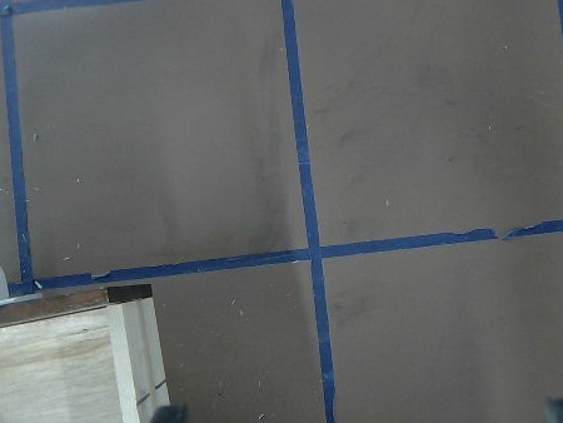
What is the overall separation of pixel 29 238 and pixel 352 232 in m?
0.272

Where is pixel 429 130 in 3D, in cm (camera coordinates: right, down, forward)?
(12.6, -6.8, 48.6)

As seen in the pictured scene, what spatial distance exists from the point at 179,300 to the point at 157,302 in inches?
0.74

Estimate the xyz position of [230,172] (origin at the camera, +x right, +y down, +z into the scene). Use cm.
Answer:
(-4.3, -3.3, 49.5)

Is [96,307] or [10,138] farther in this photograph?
[10,138]

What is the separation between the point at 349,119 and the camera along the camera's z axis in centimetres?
49.0

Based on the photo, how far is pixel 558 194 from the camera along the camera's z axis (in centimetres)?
47.8

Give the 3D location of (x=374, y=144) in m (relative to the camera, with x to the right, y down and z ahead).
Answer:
(0.079, -0.057, 0.488)

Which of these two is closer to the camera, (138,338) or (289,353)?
(138,338)

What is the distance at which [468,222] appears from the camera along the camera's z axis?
1.582ft

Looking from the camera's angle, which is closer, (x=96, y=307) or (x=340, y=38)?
(x=96, y=307)

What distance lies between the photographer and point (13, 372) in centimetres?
37.7

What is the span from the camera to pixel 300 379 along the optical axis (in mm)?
487

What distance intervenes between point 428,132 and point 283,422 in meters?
0.273

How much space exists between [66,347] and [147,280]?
12.7 cm

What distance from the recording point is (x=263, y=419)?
0.488 m

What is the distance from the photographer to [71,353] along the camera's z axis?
14.75 inches

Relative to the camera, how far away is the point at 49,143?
50.5 cm

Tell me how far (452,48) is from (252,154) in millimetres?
193

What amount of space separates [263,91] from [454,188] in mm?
182

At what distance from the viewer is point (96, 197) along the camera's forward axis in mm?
502
